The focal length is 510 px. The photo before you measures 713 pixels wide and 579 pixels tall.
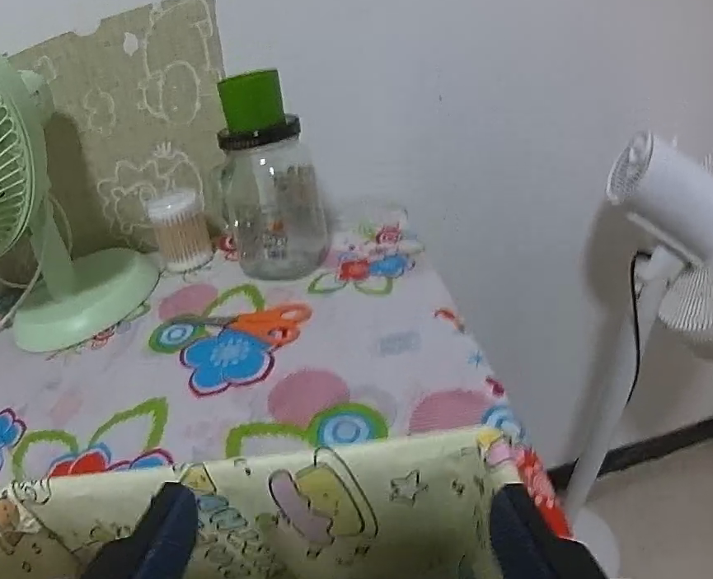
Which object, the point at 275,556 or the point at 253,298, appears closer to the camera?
the point at 275,556

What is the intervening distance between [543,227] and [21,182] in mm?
601

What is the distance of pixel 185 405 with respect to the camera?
33.2 cm

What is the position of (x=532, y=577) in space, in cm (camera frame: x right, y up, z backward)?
(3.2, -5.0, -7.6)

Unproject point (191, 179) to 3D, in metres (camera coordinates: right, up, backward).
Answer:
(-0.186, 0.130, -0.551)

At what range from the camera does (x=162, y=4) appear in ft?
1.474

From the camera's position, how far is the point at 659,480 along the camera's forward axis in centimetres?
98.7

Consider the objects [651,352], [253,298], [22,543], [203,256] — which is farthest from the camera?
[651,352]

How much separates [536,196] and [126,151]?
502 millimetres

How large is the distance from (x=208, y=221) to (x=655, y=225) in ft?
1.643

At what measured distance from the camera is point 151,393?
34.9 centimetres

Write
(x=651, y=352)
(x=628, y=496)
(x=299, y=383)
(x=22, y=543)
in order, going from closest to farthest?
1. (x=22, y=543)
2. (x=299, y=383)
3. (x=651, y=352)
4. (x=628, y=496)

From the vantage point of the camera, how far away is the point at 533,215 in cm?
63.9

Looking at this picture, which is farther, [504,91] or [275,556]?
[504,91]

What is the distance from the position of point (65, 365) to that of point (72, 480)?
11.18 inches

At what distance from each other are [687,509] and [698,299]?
0.737 m

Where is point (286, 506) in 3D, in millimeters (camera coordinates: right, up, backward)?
(-24, -75, -164)

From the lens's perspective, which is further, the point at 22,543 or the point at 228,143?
the point at 228,143

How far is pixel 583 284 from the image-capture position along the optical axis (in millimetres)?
709

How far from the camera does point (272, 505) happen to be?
163mm

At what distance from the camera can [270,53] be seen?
1.634ft

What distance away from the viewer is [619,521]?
0.921 metres

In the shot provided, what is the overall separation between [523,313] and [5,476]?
66.8 centimetres
